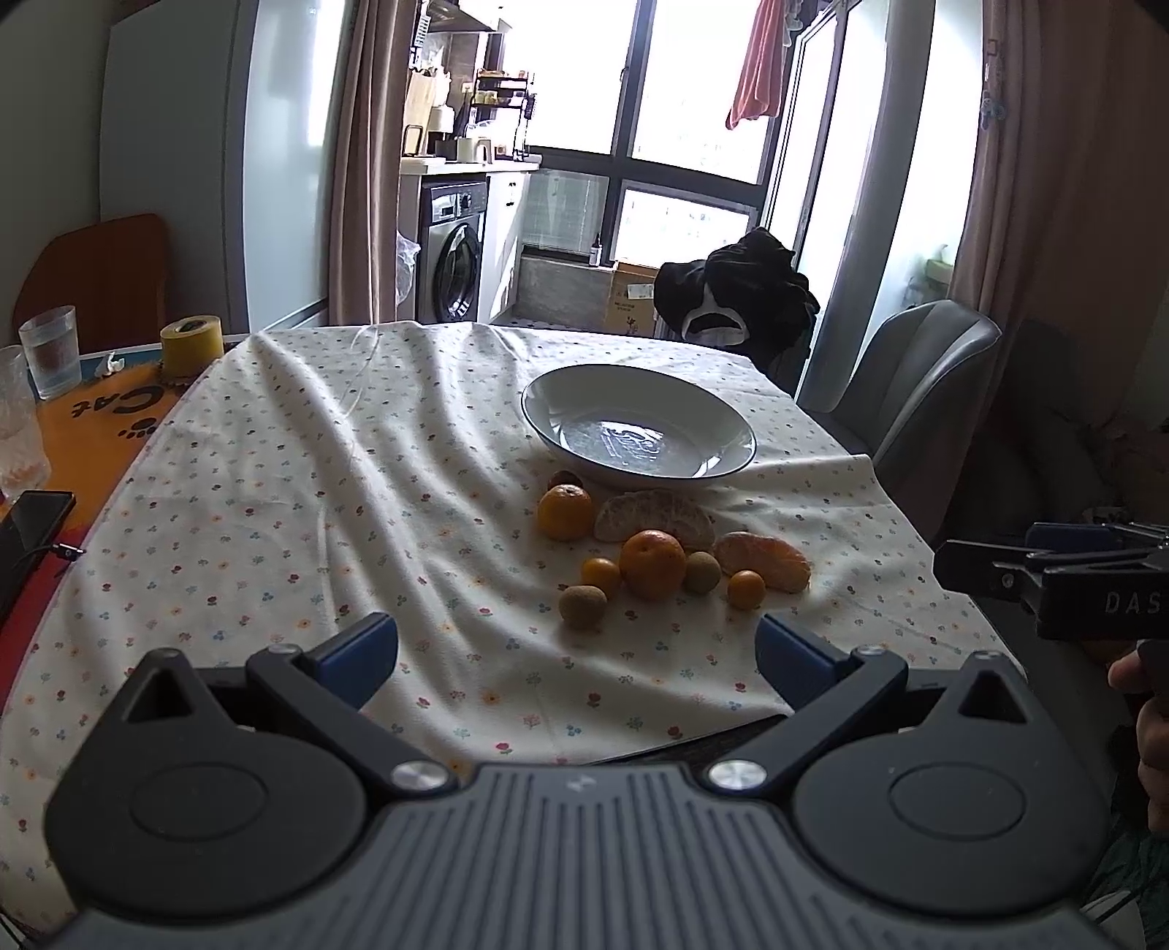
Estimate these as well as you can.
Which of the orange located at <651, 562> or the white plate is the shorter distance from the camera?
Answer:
orange
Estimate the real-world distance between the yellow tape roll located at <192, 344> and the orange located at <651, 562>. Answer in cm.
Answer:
55.2
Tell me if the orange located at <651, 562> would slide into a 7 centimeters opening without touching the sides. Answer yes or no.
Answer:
yes
